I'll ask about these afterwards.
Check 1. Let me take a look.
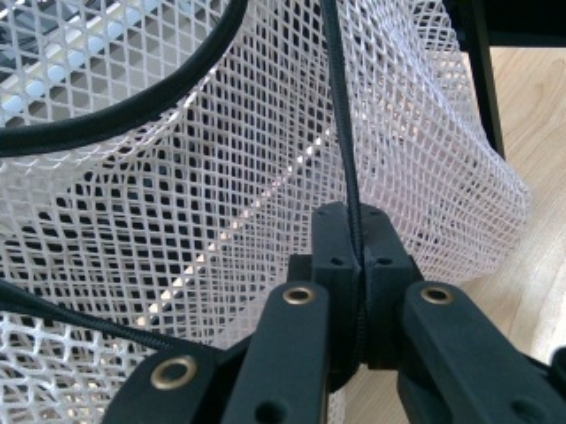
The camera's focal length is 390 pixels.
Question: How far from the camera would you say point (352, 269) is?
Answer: 8.2 cm

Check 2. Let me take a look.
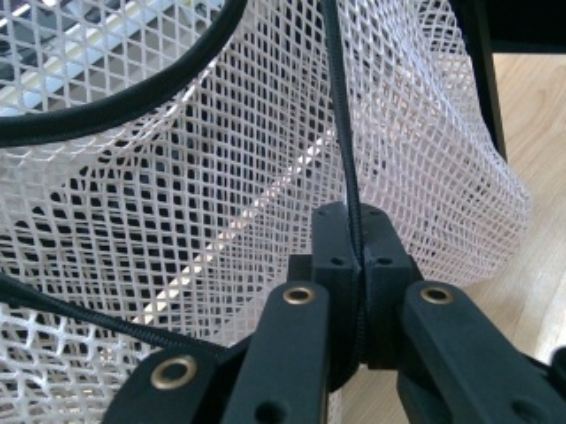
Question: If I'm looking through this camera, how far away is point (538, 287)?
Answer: 25.8 cm

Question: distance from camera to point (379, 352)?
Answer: 8.2 cm

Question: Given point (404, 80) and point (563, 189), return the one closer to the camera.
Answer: Point (404, 80)

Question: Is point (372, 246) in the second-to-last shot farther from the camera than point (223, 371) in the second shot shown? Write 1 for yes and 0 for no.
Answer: 1

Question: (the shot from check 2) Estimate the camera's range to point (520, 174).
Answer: 32.2 cm

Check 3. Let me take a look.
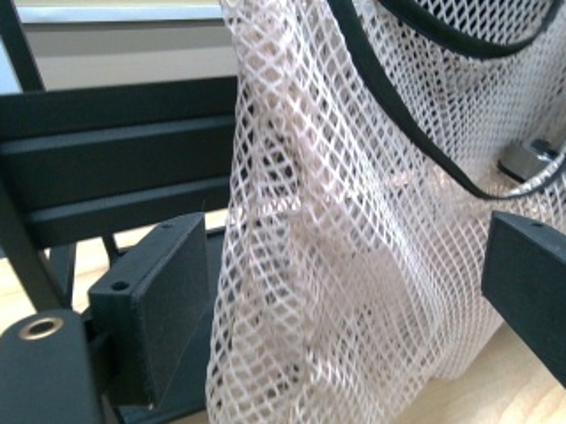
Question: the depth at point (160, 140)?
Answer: 16.7 cm

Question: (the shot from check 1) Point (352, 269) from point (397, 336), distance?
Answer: 1.6 cm

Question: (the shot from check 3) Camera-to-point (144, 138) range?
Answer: 16.3 cm

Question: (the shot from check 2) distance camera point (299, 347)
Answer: 6.1 cm

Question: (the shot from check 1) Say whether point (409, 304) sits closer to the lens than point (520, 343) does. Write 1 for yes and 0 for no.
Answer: 1

